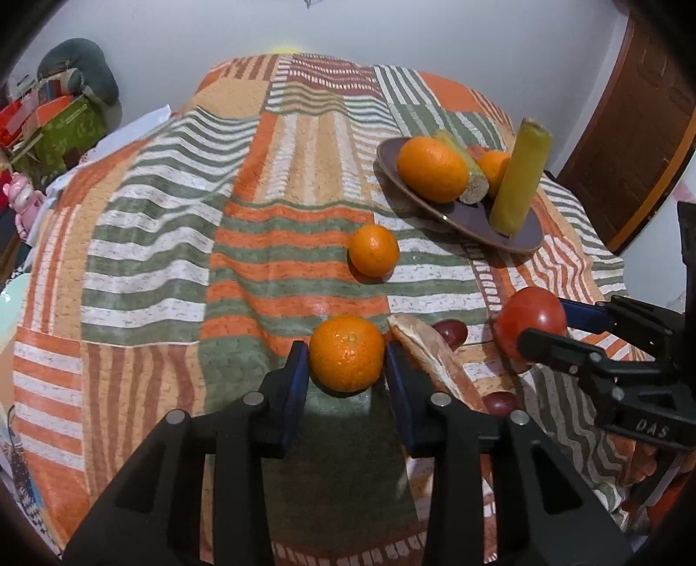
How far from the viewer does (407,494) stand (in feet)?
0.325

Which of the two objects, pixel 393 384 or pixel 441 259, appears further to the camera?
pixel 441 259

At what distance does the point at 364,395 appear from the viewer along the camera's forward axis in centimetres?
13.2

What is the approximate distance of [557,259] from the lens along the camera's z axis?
232 millimetres

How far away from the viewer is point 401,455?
0.113m

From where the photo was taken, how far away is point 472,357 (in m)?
0.153

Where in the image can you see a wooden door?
[631,131]

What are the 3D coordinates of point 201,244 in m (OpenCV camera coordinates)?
(-0.095, -0.024, 0.153)

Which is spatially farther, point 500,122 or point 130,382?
point 500,122

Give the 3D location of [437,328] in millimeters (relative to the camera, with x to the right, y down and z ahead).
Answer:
(51, 27, 148)

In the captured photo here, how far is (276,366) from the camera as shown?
0.127 m

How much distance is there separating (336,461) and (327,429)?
0.017m

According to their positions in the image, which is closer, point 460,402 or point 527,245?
point 460,402

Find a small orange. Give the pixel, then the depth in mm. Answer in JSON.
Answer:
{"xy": [374, 251], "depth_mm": 161}

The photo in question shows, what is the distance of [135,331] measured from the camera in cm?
13.2

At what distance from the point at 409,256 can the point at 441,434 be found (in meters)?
0.141

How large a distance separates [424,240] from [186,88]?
1.368 metres

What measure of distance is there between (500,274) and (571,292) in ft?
0.359

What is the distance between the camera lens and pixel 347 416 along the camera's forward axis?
124mm
